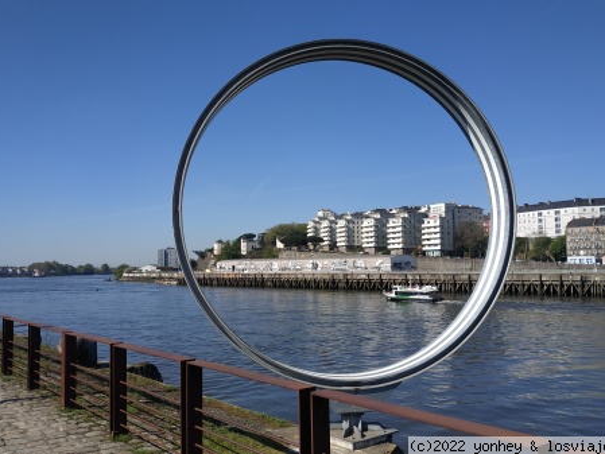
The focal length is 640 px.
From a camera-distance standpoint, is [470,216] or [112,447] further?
[470,216]

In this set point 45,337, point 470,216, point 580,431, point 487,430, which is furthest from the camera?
point 470,216

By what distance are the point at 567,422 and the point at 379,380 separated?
9.39 m

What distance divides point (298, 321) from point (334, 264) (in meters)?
38.0

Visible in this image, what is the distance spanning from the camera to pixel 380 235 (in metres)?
34.3

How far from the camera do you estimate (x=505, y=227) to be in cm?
682

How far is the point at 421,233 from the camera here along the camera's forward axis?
36.1 metres

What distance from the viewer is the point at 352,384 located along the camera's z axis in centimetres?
612

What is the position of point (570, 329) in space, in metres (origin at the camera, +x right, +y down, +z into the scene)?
(12.74, 4.88, 31.06)

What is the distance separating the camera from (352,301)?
187 feet

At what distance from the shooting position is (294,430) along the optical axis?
708 cm

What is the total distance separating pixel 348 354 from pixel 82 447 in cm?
1737

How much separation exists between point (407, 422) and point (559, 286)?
52926mm

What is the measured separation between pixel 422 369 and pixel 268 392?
889cm

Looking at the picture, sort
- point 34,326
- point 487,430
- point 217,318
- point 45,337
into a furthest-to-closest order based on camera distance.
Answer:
point 45,337, point 34,326, point 217,318, point 487,430

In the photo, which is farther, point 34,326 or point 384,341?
point 384,341

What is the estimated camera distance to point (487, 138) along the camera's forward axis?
6840 millimetres

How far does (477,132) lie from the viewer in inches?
269

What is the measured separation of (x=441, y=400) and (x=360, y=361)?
607 cm

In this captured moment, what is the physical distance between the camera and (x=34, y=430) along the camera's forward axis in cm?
672

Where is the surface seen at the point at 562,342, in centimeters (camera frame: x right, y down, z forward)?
(1040, 465, 2612)

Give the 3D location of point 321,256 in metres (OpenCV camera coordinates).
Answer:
(1.56, 2.48, 53.40)

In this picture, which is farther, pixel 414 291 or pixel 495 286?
pixel 414 291
